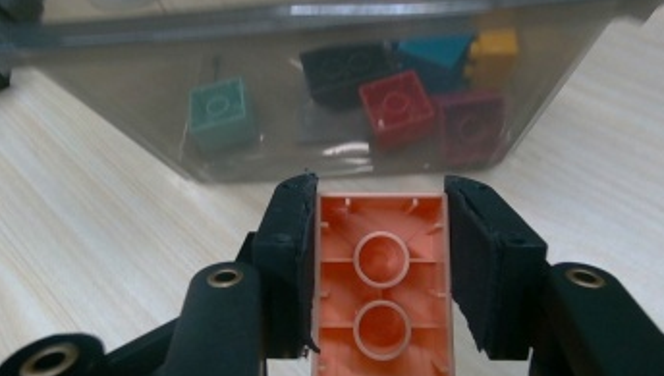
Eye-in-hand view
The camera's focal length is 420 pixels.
(1) What is the Euclidean distance between pixel 226,361 and pixel 101,309, in cm? No need to be exact. Don't use digits.
Solution: Twenty centimetres.
(2) Which one is closer up, pixel 520,348 or pixel 508,178?
Solution: Pixel 520,348.
(3) How far is pixel 101,309 from where the picture was taken, in cm? No need to be exact. Don't use digits.
Solution: Twenty-two centimetres.
(4) Quick one: pixel 226,361 or pixel 628,168, which is farther out from the camera?
Solution: Pixel 628,168.
(5) distance from pixel 508,178 to pixel 520,348, in cm? No need to be exact. Don't use digits.
Solution: Sixteen centimetres.
